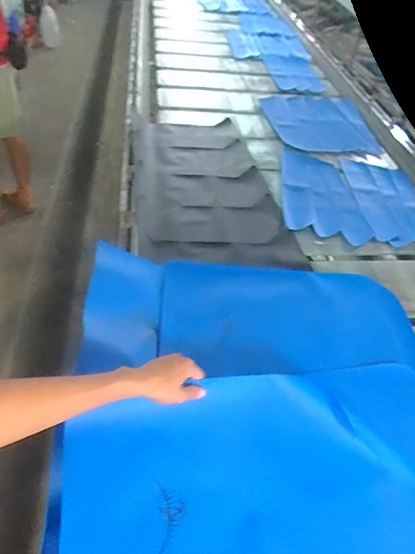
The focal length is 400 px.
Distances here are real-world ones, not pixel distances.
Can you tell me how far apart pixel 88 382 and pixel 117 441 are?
13.5 cm

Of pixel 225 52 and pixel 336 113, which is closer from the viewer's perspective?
pixel 336 113

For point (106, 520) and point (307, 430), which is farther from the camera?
point (307, 430)

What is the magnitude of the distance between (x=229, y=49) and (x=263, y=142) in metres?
1.198

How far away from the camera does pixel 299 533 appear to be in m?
0.588

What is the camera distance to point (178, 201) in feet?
4.155

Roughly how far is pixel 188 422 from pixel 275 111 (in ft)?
5.259

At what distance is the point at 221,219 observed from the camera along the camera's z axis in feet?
3.962

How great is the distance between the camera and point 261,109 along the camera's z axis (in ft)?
6.117

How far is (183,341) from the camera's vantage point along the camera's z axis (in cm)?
88.3

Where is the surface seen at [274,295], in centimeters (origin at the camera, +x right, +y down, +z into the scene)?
(17.3, 4.7, 102.3)

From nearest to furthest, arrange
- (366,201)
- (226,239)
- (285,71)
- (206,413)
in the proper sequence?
(206,413) < (226,239) < (366,201) < (285,71)

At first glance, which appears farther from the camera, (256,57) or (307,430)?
(256,57)

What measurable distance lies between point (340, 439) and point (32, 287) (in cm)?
184.0

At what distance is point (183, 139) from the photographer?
154.9 centimetres

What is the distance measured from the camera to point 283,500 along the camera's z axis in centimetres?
61.4

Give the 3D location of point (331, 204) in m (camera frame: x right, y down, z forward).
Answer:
(0.409, -0.240, 1.314)

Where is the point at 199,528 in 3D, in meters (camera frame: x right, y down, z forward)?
(-0.012, 0.355, 0.562)

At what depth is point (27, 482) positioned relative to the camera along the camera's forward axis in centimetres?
133.7

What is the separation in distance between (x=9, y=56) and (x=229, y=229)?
138.5 cm

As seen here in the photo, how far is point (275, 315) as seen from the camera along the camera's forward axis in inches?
38.48

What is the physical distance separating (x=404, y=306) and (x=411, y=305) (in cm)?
1.9

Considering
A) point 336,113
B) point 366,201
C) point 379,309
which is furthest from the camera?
point 336,113
